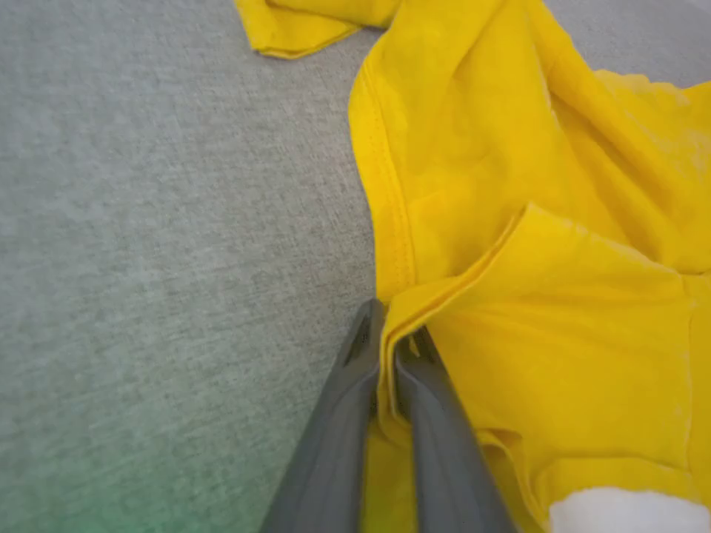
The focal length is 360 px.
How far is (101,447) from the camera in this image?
0.265ft

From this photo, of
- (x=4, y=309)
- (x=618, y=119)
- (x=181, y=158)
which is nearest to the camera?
(x=4, y=309)

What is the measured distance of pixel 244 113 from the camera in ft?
0.388

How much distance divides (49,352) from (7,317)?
0.040 feet

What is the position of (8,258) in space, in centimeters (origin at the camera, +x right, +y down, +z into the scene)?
(-7.9, -0.2, 9.0)

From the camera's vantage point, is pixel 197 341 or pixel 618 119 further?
pixel 618 119

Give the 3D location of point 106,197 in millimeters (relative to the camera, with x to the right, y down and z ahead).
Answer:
(-63, -18, 100)

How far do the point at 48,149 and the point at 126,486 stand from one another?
3.37 inches

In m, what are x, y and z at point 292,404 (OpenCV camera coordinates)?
(-0.015, 0.033, 0.091)

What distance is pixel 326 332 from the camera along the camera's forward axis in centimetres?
9.8

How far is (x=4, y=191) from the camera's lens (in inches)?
3.76

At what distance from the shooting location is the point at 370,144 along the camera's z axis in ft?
0.390

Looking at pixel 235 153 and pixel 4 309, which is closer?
pixel 4 309

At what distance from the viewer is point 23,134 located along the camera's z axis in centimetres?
10.2

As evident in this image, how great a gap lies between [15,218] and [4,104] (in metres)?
0.037

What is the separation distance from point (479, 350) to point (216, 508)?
0.232 ft

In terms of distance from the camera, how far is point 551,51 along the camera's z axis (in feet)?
0.468

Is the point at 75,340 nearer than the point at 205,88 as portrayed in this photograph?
Yes

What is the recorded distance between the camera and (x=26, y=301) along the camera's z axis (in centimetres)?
8.8

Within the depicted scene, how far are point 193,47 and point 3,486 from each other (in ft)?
0.416

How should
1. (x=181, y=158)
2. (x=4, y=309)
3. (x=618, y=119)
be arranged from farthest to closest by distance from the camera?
(x=618, y=119) > (x=181, y=158) > (x=4, y=309)

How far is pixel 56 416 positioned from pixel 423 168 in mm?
110

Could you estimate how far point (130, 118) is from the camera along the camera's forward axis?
11.0 centimetres
